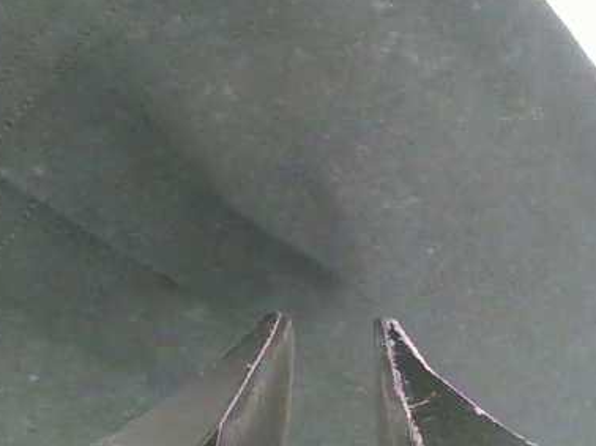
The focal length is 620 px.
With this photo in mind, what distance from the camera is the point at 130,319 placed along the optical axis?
15.9 cm

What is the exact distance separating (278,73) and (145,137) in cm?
3.1

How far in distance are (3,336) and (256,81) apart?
8.5cm

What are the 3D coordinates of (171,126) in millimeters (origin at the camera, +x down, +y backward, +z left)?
(-20, -134, 27)

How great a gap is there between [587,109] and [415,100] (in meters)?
0.049

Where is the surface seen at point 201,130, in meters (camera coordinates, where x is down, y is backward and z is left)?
(-0.020, -0.136, 0.021)

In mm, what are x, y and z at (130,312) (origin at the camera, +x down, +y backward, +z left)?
(22, -158, 41)

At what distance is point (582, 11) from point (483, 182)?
56 millimetres

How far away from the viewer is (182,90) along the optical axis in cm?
13.0

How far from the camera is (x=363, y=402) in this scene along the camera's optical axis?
0.627ft

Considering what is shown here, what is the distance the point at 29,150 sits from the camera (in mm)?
133

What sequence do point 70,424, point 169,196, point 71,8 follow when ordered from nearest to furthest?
point 71,8, point 169,196, point 70,424

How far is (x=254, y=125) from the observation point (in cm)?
13.6

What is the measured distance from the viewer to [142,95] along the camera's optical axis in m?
0.129

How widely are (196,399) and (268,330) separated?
0.123 ft

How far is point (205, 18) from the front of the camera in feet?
0.398

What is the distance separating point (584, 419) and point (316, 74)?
175mm

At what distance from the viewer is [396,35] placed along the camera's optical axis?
0.428 ft

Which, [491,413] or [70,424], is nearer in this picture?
[70,424]

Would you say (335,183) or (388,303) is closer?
(335,183)

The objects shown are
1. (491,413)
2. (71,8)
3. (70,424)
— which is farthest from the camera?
(491,413)

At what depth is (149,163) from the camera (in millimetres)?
139
